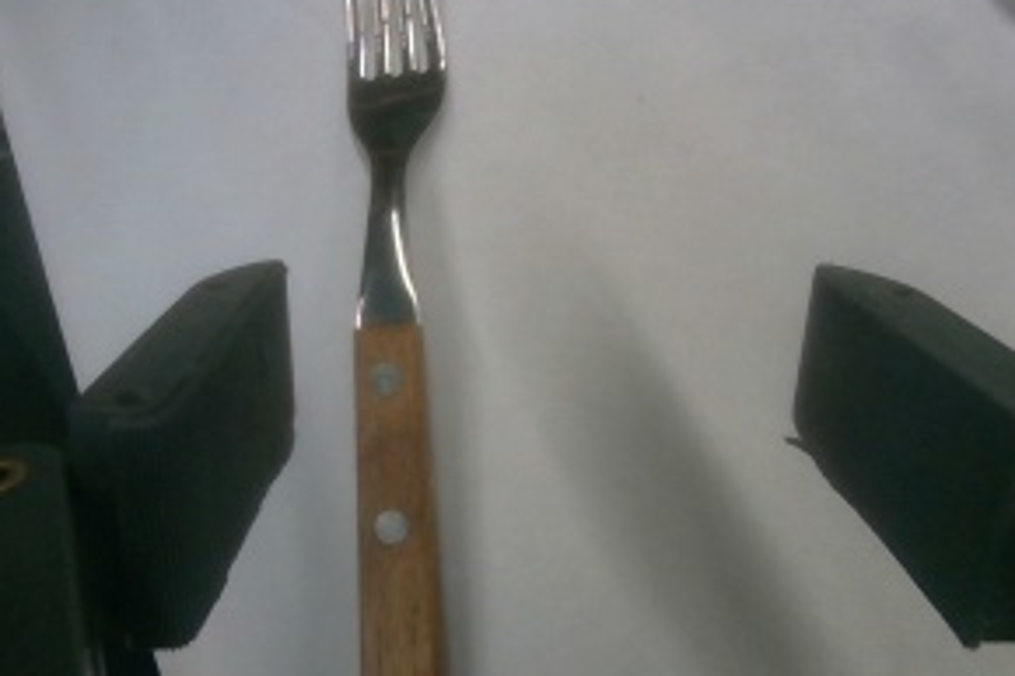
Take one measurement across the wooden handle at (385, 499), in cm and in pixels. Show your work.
Physical size: about 1.4 cm
Edge pixels: (358, 500), (431, 499)
Size in pixels = sqrt((431 - 358)^2 + (500 - 499)^2) = 73 px
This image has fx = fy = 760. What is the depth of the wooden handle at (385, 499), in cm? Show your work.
Depth = focal length * physical size / size in pixels = 760 * 1.4 / 73 = 14.6 cm
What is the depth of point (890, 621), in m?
0.133
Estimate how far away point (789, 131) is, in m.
0.162
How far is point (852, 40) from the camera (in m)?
0.166
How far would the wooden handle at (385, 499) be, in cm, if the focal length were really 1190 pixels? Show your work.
Depth = focal length * physical size / size in pixels = 1190 * 1.4 / 73 = 22.8 cm
